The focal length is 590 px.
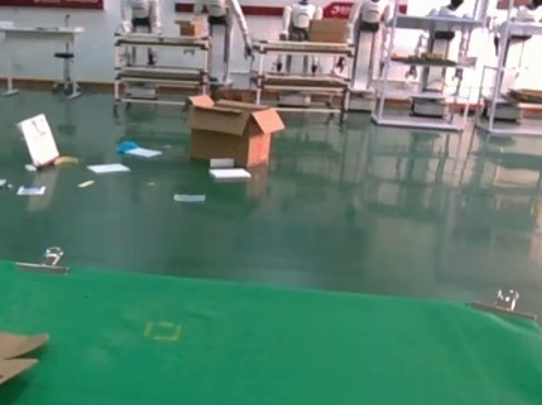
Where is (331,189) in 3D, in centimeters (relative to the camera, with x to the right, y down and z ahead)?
(38.0, -7.8, 393.5)

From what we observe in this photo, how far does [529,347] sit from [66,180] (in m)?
3.542

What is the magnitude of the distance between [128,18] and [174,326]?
18.929 feet

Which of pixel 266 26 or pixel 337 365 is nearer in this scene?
pixel 337 365

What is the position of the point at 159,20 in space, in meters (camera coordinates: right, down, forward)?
(-1.132, -1.844, 6.003)

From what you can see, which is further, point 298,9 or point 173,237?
point 298,9

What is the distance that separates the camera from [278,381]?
1.864 ft

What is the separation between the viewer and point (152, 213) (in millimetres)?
3420

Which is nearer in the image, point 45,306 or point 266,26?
point 45,306

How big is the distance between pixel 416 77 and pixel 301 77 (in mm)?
1129

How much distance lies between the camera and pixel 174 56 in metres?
5.940

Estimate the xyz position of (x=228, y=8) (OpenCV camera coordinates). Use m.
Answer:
(-0.423, -1.889, 5.875)

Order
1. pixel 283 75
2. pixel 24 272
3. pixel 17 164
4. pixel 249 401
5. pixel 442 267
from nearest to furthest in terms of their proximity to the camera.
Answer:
pixel 249 401
pixel 24 272
pixel 442 267
pixel 17 164
pixel 283 75

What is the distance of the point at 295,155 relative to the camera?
4.601 metres

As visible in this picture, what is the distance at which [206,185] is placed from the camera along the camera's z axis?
3858 mm

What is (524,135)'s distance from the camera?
5.783 metres

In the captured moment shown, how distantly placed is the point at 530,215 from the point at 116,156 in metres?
2.787

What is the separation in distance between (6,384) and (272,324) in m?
0.300

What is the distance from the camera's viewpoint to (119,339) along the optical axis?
61.3 centimetres

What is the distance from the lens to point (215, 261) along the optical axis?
2.868 metres

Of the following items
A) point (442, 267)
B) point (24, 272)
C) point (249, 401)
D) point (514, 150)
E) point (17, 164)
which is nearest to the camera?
point (249, 401)

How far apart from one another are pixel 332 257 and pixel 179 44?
350.8 centimetres

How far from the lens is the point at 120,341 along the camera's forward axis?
2.010ft
